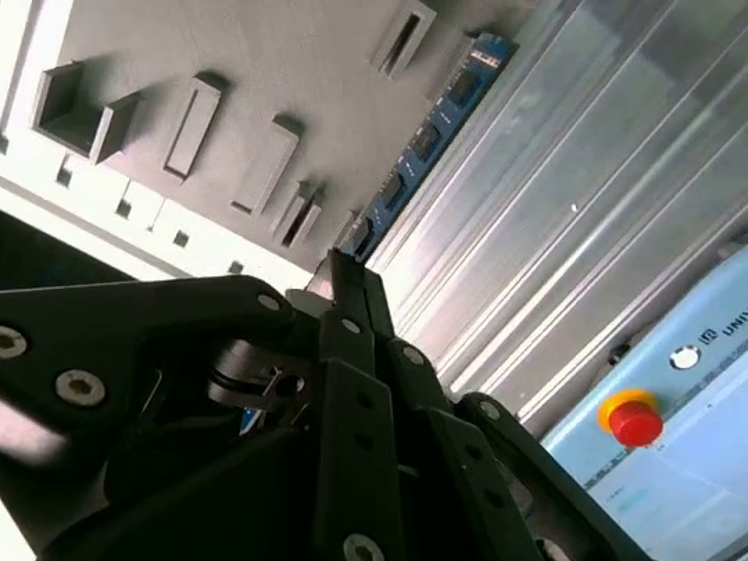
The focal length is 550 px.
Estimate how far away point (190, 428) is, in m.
0.102
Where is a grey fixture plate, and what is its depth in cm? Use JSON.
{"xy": [292, 61], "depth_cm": 29.1}
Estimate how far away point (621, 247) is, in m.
0.342
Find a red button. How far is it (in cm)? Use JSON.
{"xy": [634, 422], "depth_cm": 34.1}
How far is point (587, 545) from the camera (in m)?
0.101
